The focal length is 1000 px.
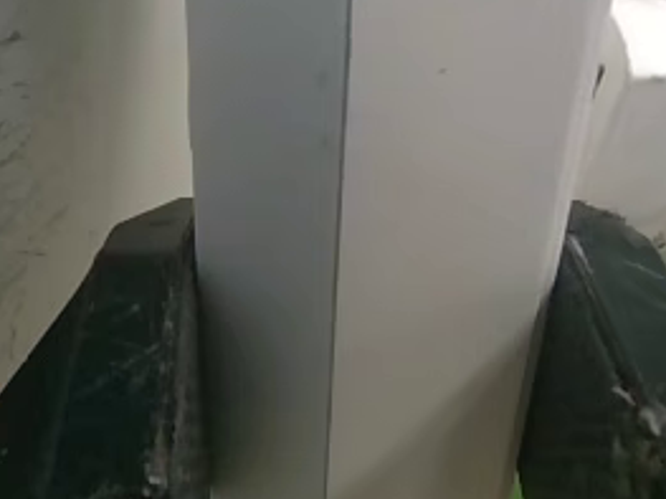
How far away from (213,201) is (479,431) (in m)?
0.029

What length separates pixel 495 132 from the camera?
2.69 inches

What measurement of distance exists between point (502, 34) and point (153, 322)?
0.032 m

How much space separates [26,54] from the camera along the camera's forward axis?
94 mm

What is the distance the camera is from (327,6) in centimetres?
6.3

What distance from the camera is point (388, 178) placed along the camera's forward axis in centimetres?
6.9

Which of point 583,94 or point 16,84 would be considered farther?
point 16,84

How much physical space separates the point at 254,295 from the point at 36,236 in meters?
0.043

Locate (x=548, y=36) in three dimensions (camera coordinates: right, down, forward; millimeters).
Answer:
(14, -14, 66)

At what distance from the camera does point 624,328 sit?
0.072 metres

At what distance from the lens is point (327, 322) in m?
0.074

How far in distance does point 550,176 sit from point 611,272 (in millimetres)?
11

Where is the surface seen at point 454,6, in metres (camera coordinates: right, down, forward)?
(0.008, -0.016, 0.063)

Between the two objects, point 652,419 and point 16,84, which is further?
point 16,84

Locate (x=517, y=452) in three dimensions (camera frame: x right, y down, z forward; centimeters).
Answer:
(1.5, 1.7, 8.7)

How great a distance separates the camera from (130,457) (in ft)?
0.207

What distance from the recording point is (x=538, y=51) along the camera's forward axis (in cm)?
6.6

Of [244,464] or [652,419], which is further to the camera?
[244,464]

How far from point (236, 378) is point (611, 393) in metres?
0.029

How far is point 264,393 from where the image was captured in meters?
0.080
